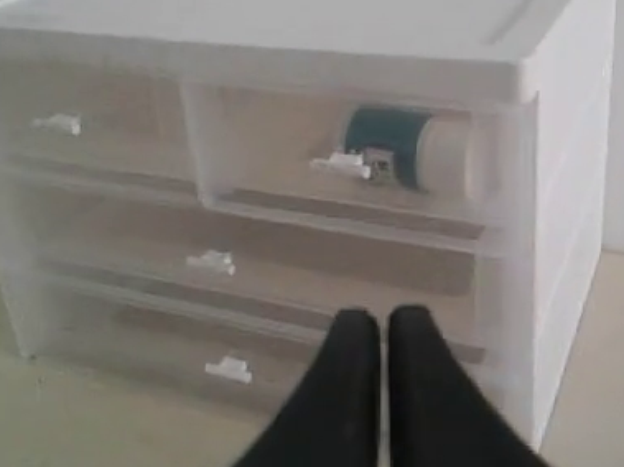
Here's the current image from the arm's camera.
**In this picture, how far from the camera is the spot at <167, 157>?**
roughly 0.445 m

**In this picture, how far from the camera is the spot at <4, 142>?**
roughly 0.496 m

**In this picture, how far from the camera is the spot at <325, 0>?**
roughly 0.427 m

**In this picture, how far from the camera is the spot at <382, 99>?**
roughly 0.358 m

**In this picture, how far from the camera is the spot at <450, 106>?**
roughly 0.345 m

**In this picture, how far from the camera is the spot at <461, 83>?**
roughly 0.334 m

